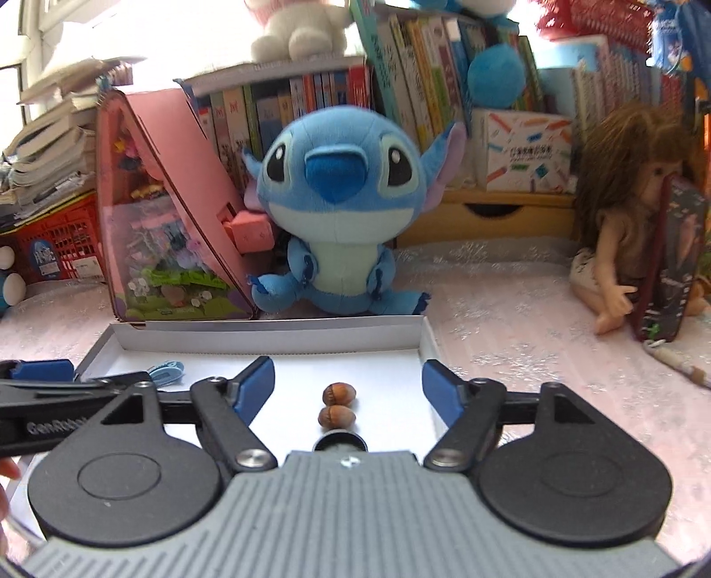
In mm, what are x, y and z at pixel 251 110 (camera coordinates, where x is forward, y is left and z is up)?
(346, 119, 207)

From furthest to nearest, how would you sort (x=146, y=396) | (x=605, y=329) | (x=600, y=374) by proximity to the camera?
(x=605, y=329) → (x=600, y=374) → (x=146, y=396)

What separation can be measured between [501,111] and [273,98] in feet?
0.870

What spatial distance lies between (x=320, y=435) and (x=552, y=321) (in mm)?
237

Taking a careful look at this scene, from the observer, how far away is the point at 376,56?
1.031ft

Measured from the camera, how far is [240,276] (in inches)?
12.00

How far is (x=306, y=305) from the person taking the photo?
12.75 inches

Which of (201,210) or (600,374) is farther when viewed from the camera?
(201,210)

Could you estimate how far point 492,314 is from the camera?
296 mm

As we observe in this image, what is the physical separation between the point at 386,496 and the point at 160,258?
323 millimetres

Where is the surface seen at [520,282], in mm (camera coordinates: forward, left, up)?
(332, -186, 1)

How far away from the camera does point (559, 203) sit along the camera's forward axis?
342 mm

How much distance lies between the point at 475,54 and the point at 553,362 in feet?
1.185

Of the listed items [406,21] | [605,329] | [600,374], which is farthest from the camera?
[406,21]

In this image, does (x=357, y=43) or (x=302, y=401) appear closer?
(x=302, y=401)

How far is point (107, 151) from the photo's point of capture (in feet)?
0.723

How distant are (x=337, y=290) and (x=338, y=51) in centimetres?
29.8

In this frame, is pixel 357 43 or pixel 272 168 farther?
pixel 357 43

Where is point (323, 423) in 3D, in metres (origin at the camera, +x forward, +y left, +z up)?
(0.199, 0.018, -0.090)

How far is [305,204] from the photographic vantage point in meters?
0.251

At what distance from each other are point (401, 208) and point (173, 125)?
0.226 m

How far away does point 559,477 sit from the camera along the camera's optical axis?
0.044 m

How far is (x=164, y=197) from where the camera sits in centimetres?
26.8
